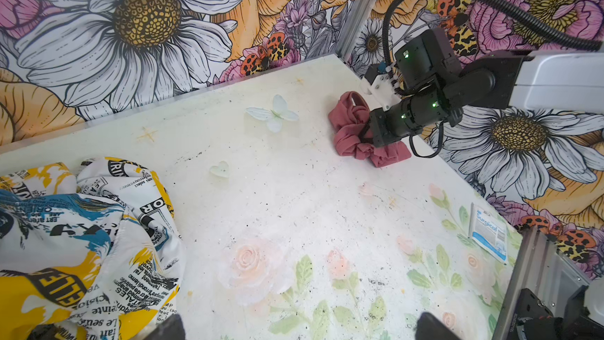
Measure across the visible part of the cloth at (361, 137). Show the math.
Physical size ≈ 17.5 cm
Edges: (334, 107), (386, 165)
Size in pixels = √((386 − 334)² + (165 − 107)²) = 78 px
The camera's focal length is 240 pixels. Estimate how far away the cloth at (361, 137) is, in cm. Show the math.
Depth = focal length × physical size / size in pixels = 240 × 17.5 / 78 = 53.8 cm
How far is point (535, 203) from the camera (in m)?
0.610
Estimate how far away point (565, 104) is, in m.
0.275
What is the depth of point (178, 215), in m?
0.366
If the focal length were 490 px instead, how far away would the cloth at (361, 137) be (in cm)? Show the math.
Depth = focal length × physical size / size in pixels = 490 × 17.5 / 78 = 109.9 cm
